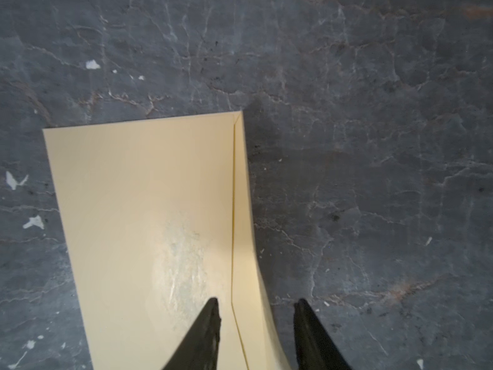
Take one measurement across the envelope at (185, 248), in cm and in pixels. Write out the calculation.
Actual size ≈ 11.0 cm
Edge pixels: (72, 271), (254, 235)
Size in pixels = √((254 − 72)² + (271 − 235)²) = 186 px
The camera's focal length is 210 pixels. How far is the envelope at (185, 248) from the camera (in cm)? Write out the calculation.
Depth = focal length × actual size / size in pixels = 210 × 11.0 / 186 = 12.4 cm
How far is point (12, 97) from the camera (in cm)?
11.3
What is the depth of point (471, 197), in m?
0.14
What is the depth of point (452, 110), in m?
0.13
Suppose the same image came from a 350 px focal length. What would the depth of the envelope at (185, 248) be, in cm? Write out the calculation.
Depth = focal length × actual size / size in pixels = 350 × 11.0 / 186 = 20.7 cm
